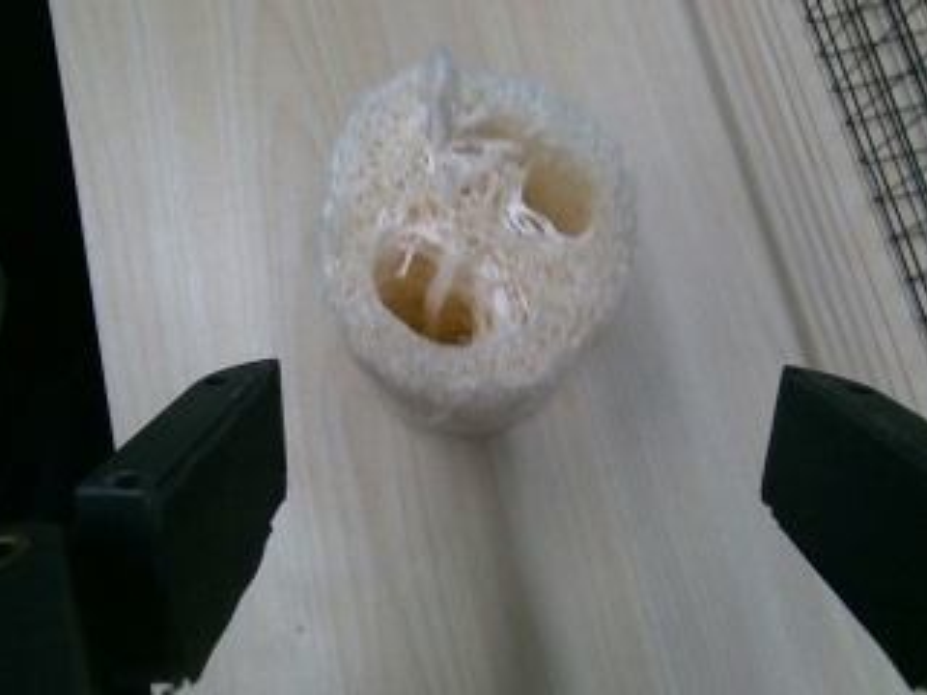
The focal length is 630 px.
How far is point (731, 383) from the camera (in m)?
0.19
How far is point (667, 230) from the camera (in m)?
0.20
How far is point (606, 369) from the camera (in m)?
0.19
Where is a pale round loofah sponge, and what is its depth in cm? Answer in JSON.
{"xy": [479, 230], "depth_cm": 11.5}
